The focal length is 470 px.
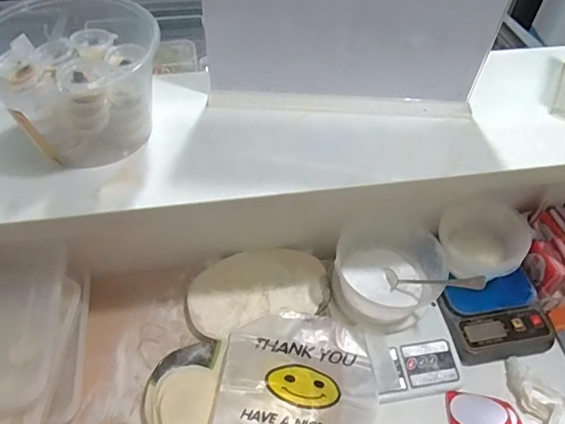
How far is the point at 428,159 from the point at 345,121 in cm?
10.1

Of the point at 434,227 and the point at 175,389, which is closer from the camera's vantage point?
the point at 175,389

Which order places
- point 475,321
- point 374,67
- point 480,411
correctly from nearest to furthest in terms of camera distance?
point 374,67 → point 480,411 → point 475,321

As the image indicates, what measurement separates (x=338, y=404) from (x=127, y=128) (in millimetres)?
405

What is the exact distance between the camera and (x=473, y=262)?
2.312ft

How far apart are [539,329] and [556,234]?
0.15 metres

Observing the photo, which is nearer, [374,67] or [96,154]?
[96,154]

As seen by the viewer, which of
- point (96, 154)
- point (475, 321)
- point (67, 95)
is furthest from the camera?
point (475, 321)

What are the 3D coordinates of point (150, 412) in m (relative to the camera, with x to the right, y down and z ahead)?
(-0.155, 0.236, 0.550)

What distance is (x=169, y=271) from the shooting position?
683 mm

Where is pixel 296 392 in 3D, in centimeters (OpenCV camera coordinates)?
(1.7, 21.7, 56.3)

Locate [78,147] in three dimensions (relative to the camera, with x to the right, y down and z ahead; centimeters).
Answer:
(-20.1, -6.4, 46.1)

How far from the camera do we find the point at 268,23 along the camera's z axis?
496 millimetres

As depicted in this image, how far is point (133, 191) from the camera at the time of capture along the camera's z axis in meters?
0.46

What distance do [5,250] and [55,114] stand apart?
254mm

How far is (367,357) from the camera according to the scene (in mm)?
613

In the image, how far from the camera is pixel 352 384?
23.38 inches

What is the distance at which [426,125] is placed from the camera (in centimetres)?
51.9

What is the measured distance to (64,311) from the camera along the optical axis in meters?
0.57

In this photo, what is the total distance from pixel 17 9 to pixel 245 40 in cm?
22.2

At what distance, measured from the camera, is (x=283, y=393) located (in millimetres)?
558

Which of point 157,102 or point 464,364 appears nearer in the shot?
point 157,102

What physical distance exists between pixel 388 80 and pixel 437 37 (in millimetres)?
69
